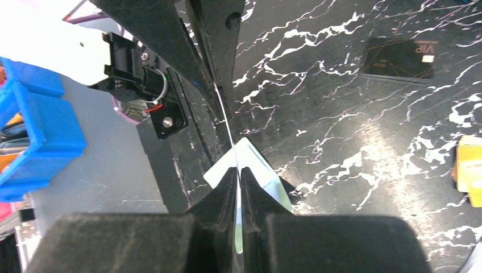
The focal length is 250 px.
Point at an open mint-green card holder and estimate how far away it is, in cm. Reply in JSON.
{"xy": [258, 167], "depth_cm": 39.5}
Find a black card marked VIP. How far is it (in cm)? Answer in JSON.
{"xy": [398, 57], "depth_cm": 33.1}
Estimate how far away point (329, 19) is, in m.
0.374
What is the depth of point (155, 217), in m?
0.034
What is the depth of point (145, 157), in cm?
48.7
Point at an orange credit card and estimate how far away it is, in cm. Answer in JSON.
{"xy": [469, 165], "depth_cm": 29.2}
